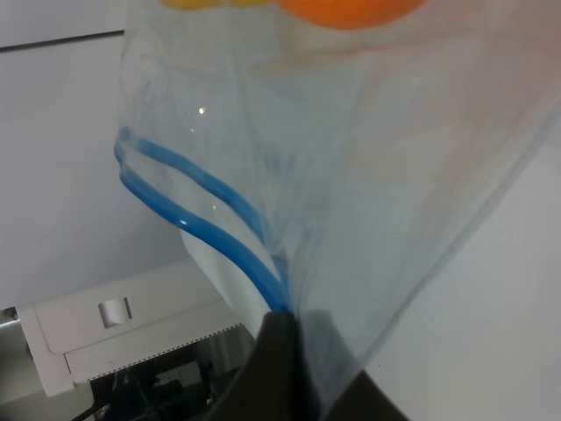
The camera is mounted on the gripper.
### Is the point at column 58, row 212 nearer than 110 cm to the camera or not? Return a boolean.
True

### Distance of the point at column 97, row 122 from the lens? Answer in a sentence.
The distance from the camera to the point at column 97, row 122 is 69.8 cm.

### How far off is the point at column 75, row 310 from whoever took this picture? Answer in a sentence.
The point at column 75, row 310 sits 122.2 cm from the camera.

